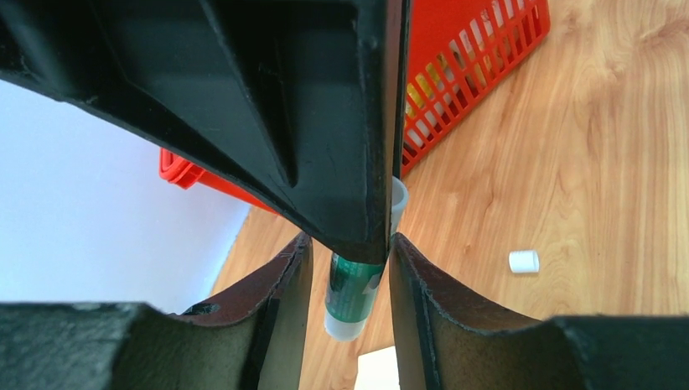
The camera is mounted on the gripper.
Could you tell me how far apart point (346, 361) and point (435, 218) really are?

Just about 189 mm.

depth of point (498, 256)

Its depth is about 350 mm.

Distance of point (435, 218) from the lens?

Close to 418 mm.

